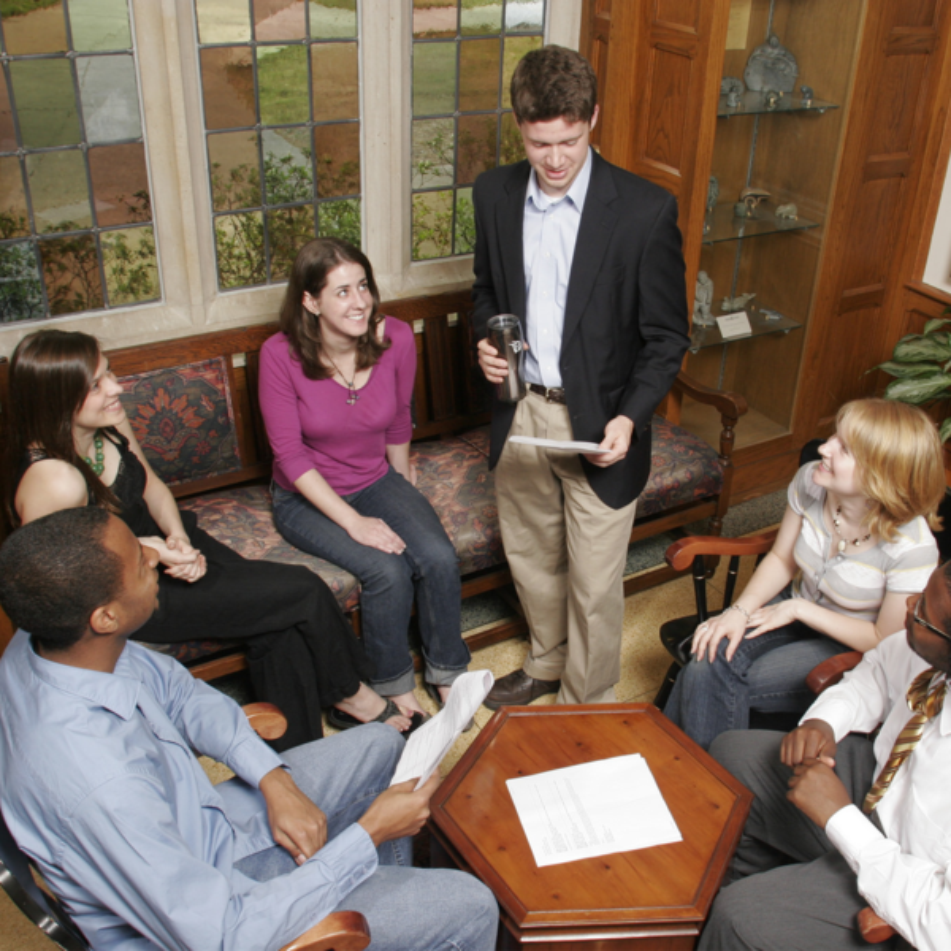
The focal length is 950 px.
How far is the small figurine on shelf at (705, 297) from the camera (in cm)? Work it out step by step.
Edges: (704, 270), (704, 325)
Actual size ≈ 21.0 cm
Size in the image = 325 - 270 = 55 px
Depth = focal length × actual size / size in the image = 950 × 21.0 / 55 = 362.7 cm
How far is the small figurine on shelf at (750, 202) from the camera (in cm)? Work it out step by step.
Edges: (760, 188), (736, 216)
Actual size ≈ 14.2 cm
Size in the image = √((760 - 736)² + (216 - 188)²) = 37 px
Depth = focal length × actual size / size in the image = 950 × 14.2 / 37 = 364.6 cm
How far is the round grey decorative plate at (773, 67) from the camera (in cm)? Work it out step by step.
Edges: (772, 34), (772, 90)
Actual size ≈ 20.6 cm
Size in the image = 90 - 34 = 56 px
Depth = focal length × actual size / size in the image = 950 × 20.6 / 56 = 349.5 cm
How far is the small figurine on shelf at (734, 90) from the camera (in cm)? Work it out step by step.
Edges: (732, 76), (733, 109)
Actual size ≈ 11.6 cm
Size in the image = √((733 - 732)² + (109 - 76)²) = 33 px
Depth = focal length × actual size / size in the image = 950 × 11.6 / 33 = 333.9 cm
